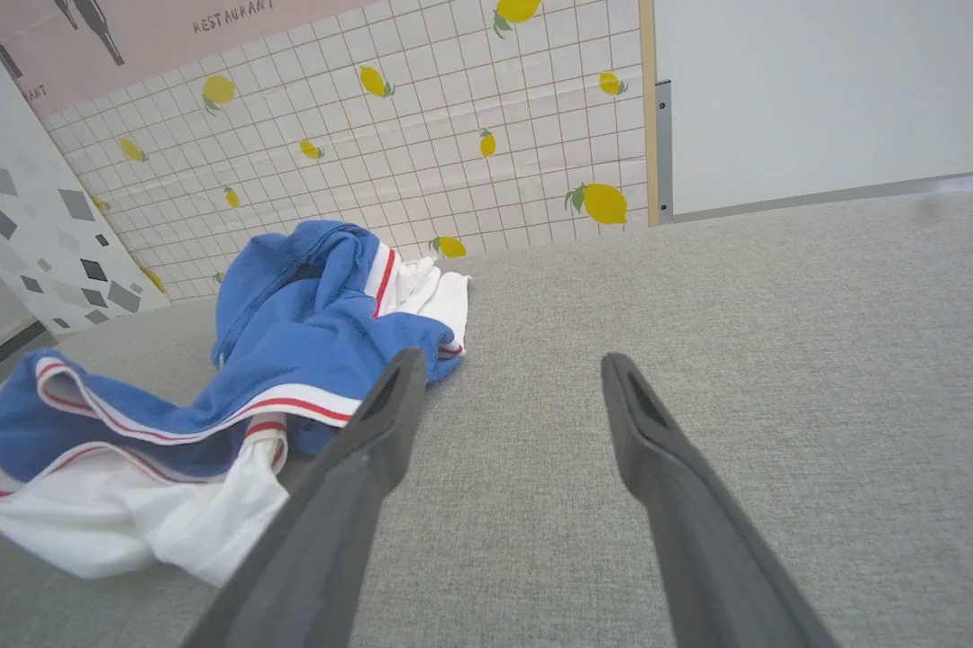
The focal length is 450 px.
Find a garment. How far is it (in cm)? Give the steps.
Location: (297, 342)
Opposite edges: (35, 553), (375, 236)
Apparent size = sqrt((375 - 35)**2 + (553 - 236)**2) = 465 px
Actual size ~ 24.8 cm
Depth = focal length * actual size / apparent size = 450 * 24.8 / 465 = 24.0 cm
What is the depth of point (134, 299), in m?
1.204
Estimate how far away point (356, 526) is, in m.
0.070
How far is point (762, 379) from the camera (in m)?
0.217
